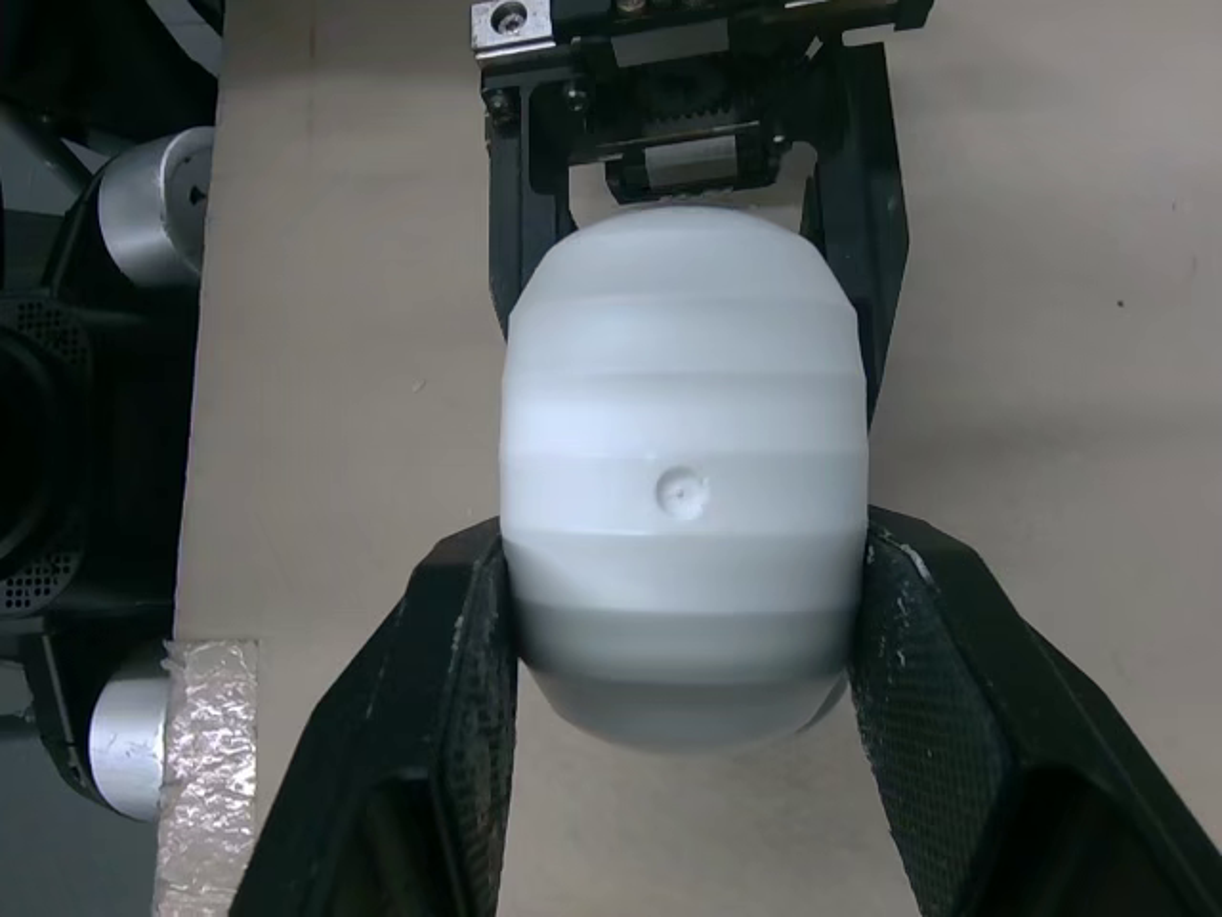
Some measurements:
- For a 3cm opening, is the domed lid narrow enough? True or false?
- false
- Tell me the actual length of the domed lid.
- 6.4cm
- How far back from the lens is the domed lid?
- 7.9cm
